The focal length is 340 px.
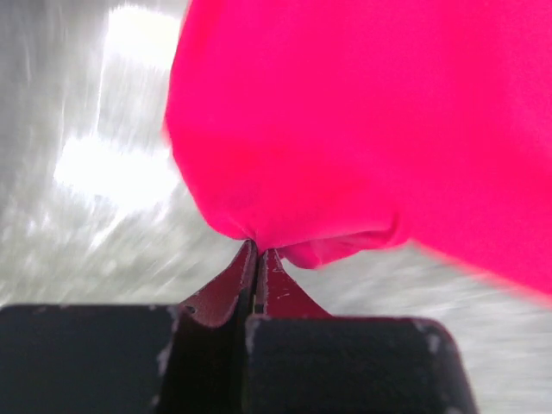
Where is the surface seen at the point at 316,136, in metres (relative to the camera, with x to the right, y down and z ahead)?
(0.029, -0.050, 0.234)

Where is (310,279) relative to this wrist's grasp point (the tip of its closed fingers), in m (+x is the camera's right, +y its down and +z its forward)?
(0.037, 0.043, 0.146)

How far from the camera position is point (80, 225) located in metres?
0.256

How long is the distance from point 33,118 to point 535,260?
41.1cm

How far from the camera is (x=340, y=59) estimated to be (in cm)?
22.4

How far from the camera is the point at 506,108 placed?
9.14 inches

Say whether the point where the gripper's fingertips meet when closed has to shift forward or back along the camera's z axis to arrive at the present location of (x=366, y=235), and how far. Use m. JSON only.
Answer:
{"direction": "forward", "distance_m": 0.101}

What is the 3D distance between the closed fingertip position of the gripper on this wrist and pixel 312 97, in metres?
0.129

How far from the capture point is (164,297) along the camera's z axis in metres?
0.283

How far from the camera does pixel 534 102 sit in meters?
0.229

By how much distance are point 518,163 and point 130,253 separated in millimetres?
304

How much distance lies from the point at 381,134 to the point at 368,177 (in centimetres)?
3.1

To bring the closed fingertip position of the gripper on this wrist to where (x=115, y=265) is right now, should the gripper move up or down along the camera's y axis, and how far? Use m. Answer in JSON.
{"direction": "down", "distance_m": 0.027}

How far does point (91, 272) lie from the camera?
268 millimetres

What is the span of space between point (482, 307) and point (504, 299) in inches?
0.91

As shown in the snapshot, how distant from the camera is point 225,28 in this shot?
0.215 metres

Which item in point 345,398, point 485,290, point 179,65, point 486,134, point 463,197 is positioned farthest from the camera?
point 485,290

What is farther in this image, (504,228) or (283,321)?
(504,228)

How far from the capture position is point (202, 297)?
0.087 meters

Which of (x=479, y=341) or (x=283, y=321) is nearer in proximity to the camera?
(x=283, y=321)

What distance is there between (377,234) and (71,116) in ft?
0.774

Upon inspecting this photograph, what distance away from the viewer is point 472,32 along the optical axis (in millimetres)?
218

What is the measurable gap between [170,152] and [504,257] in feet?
0.960

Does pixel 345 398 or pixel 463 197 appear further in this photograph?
pixel 463 197

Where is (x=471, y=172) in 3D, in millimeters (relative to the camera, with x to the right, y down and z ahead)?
(149, -28, 254)

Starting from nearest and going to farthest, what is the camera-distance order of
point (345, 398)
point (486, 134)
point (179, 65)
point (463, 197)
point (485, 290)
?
point (345, 398)
point (179, 65)
point (486, 134)
point (463, 197)
point (485, 290)

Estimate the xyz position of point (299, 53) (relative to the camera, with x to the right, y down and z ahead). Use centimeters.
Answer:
(1.6, -10.3, 22.2)
